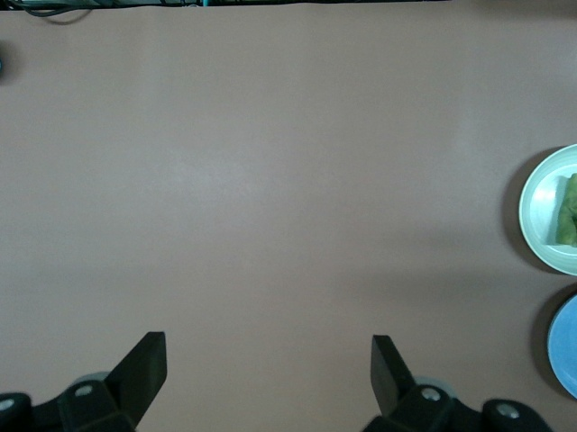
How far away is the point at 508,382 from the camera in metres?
0.553

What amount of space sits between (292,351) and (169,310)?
0.722 ft

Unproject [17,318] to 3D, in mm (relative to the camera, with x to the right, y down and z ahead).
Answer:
(-486, 175, 615)

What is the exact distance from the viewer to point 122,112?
22.98 inches

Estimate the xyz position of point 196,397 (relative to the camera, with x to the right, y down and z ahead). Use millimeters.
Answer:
(-162, 305, 595)

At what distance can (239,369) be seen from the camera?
587mm

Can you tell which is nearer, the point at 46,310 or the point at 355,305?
the point at 355,305

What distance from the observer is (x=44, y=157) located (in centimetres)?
59.8

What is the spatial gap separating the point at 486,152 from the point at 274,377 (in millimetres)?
498

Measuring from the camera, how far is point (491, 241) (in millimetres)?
546

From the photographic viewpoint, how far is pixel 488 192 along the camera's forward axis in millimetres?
543

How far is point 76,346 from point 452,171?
0.700 metres

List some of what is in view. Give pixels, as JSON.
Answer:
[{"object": "blue plate", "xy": [568, 360]}, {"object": "lettuce", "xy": [568, 211]}]

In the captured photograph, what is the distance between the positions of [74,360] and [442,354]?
0.628 meters

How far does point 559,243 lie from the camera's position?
53.0 centimetres

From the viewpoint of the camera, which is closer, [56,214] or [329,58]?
[329,58]

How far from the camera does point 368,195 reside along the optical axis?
0.557 meters
